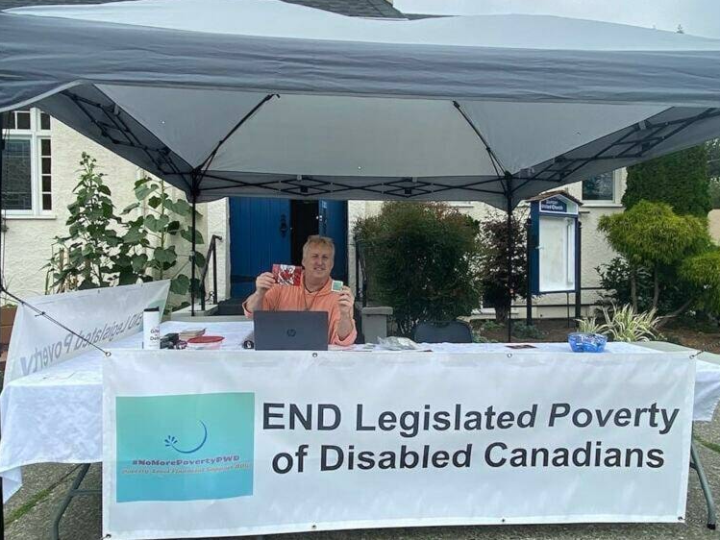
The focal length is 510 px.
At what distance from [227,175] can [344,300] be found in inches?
115

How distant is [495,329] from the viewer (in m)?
7.85

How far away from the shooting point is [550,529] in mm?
2573

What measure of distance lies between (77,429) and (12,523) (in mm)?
978

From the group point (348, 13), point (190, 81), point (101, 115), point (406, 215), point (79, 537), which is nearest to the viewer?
point (190, 81)

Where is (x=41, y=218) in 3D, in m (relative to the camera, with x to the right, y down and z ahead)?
(-4.97, -0.80, 7.88)

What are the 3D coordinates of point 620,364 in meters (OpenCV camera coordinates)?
(1.25, 0.46, 2.44)

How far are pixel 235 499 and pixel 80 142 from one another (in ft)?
24.7

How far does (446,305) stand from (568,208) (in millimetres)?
2520

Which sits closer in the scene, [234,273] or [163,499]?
[163,499]

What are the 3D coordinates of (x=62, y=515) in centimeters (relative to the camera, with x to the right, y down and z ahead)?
(-158, 130, 268)

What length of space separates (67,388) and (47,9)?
165 cm

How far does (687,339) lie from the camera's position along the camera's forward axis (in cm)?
751

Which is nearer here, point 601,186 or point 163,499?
point 163,499

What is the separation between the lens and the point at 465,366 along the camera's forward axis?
2.36 meters

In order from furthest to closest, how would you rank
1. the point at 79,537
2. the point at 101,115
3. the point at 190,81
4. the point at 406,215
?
the point at 406,215, the point at 101,115, the point at 79,537, the point at 190,81

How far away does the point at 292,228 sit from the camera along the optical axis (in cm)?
833

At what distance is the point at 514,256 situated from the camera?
781 cm

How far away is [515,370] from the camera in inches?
94.0

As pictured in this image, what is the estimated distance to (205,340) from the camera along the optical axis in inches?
113

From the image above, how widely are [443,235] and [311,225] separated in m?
2.51

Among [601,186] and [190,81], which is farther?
[601,186]

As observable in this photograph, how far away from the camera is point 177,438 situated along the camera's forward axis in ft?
7.25
